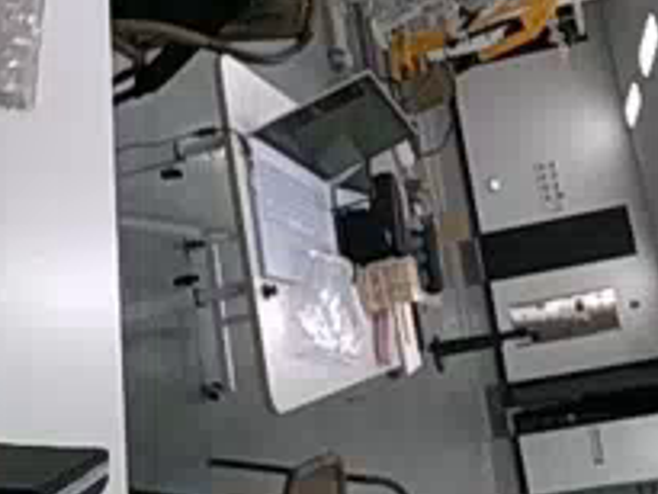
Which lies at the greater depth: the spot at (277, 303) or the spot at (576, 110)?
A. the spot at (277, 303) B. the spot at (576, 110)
B
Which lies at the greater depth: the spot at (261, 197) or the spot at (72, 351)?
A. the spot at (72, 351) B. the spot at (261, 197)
B
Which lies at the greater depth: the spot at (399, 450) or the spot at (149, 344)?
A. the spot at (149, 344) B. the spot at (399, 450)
B
